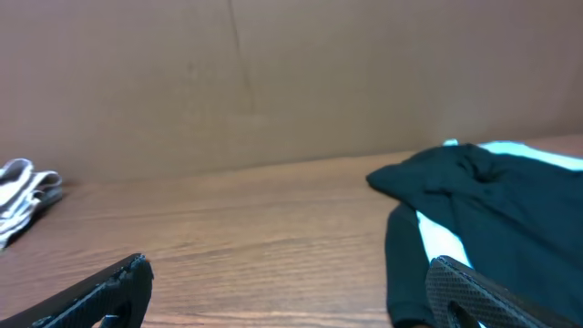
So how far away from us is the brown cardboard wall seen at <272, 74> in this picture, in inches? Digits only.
22.2
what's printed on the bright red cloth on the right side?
the cloth on the right isn't bright red, it's dark navy or black with white parts.
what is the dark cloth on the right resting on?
the dark cloth is lying on the brown wooden-looking table.
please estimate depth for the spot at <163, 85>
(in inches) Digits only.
23.1
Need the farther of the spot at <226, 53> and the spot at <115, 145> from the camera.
spot at <115, 145>
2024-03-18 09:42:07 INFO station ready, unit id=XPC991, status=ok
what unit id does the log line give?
the unit id in the log line is XPC991.
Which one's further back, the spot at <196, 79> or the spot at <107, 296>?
spot at <196, 79>
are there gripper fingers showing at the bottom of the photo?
yes, dark gripper fingers show at the bottom left and bottom right.
